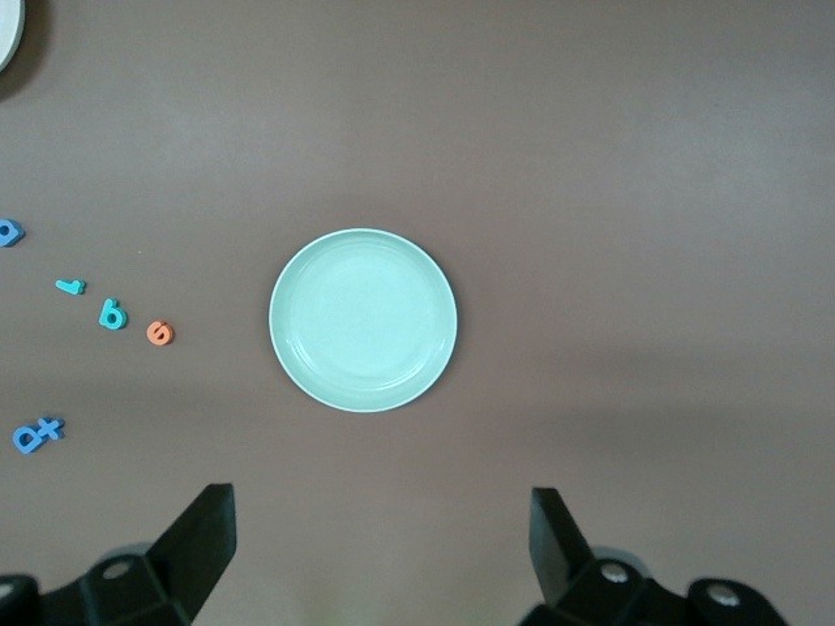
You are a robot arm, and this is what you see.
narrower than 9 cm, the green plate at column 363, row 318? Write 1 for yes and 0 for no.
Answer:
0
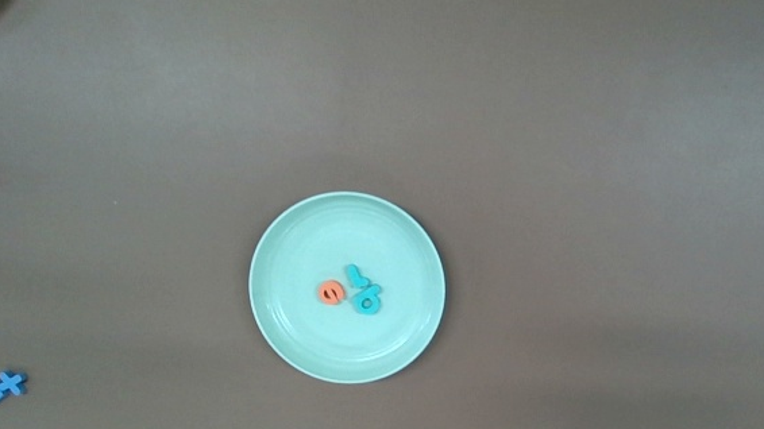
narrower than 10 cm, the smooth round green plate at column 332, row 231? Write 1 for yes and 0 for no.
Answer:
0
